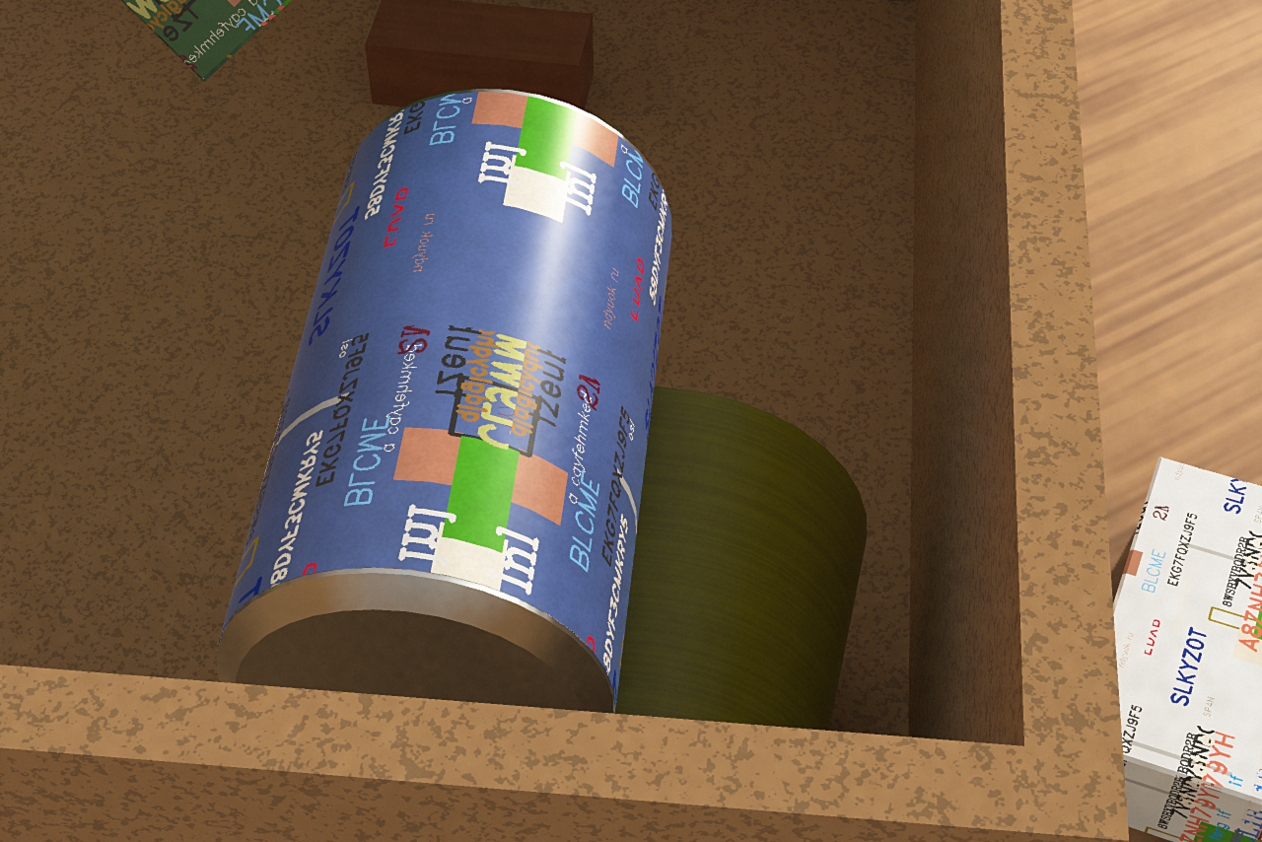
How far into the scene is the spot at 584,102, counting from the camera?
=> 61.1 centimeters.
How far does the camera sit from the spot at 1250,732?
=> 44.5 centimeters.
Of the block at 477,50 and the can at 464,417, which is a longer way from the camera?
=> The block.
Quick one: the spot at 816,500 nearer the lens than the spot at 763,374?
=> Yes.
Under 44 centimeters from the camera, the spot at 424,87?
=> No.
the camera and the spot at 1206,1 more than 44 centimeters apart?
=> Yes.
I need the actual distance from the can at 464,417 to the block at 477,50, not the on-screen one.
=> 27.8 centimeters.
